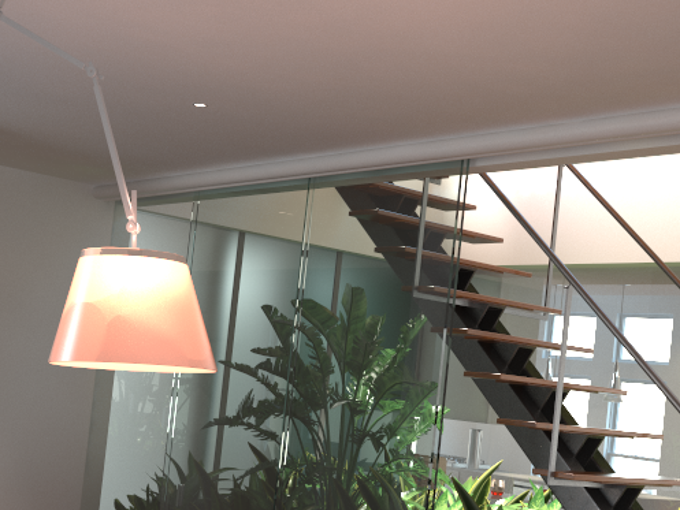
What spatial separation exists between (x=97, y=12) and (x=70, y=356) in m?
1.30

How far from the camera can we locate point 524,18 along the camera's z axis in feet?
9.94

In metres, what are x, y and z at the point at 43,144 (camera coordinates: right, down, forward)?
(-1.32, -0.49, 5.49)

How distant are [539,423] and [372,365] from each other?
2.35ft

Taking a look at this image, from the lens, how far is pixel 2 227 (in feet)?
20.4

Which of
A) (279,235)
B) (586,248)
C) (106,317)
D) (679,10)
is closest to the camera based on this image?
(106,317)

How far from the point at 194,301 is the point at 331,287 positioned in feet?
8.00

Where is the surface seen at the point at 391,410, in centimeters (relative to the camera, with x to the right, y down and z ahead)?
(20, 59, 458)

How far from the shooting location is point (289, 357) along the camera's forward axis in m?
5.14

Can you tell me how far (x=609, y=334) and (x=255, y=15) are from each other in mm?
4226

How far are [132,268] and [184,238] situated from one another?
355 cm

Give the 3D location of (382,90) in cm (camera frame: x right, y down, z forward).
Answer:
(13, -52, 389)

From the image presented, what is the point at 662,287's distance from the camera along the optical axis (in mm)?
6701

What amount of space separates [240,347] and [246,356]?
7 centimetres

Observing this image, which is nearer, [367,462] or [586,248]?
[367,462]

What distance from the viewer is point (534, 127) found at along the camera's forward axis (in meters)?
4.12

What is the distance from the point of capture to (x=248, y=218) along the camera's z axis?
5.54 metres

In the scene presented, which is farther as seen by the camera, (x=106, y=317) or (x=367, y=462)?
(x=367, y=462)

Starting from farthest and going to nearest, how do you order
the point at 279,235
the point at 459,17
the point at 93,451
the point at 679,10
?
the point at 93,451
the point at 279,235
the point at 459,17
the point at 679,10

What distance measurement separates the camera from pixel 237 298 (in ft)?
18.1

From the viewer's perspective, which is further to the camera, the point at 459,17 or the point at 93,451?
the point at 93,451

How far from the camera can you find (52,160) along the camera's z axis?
19.4 feet

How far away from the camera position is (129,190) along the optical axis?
6.23 metres
